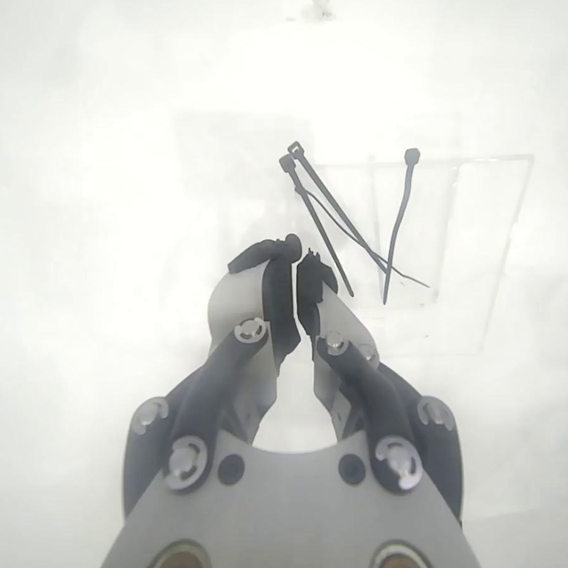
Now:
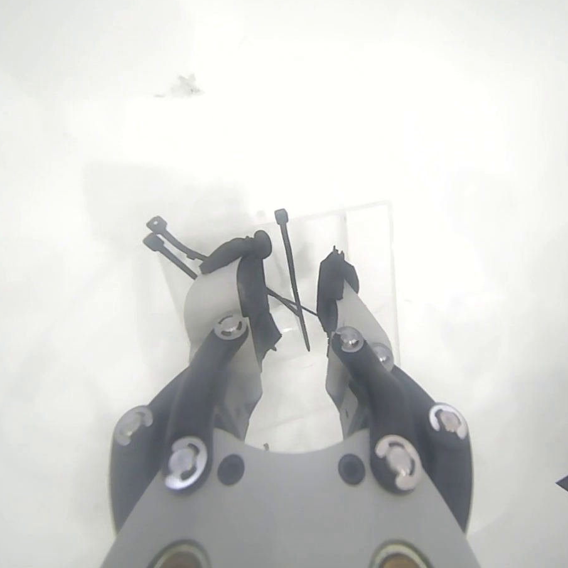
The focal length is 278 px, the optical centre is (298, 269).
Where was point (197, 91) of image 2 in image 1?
[329, 16]
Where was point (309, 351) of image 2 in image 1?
[385, 304]
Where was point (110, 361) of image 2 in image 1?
[211, 278]
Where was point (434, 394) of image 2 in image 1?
[504, 376]
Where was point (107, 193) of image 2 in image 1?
[230, 121]
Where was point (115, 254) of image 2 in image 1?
[229, 182]
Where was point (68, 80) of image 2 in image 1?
[212, 0]
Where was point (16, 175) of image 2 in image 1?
[159, 96]
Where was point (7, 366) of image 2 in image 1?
[136, 265]
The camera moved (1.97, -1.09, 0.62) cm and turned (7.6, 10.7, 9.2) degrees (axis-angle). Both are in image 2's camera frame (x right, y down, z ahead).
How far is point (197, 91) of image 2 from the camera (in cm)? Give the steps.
Same point in image 1: (329, 16)
Lens distortion: small
With the camera's turn undone = (329, 16) rotated by (-7.6, -10.7, -9.2) degrees = (242, 77)
Disparity in x = 242 - 197 = 45 px
Pixels from centre = 242 - 298 = -56 px
Depth = (focal length × move right - pixels from centre × move ahead) / disparity = (278 × 1.97 - (-56) × 0.62) / 45 = (547.66 - (-34.72)) / 45 = 582.38 / 45 = 12.9 cm
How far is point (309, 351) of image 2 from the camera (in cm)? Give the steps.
Same point in image 1: (385, 304)
Lens distortion: small
With the camera's turn undone = (385, 304) rotated by (-7.6, -10.7, -9.2) degrees = (339, 330)
Disparity in x = 339 - 309 = 30 px
Pixels from centre = 339 - 298 = 41 px
Depth = (focal length × move right - pixels from centre × move ahead) / disparity = (278 × 1.97 - 41 × 0.62) / 30 = (547.66 - 25.42) / 30 = 522.24 / 30 = 17.4 cm
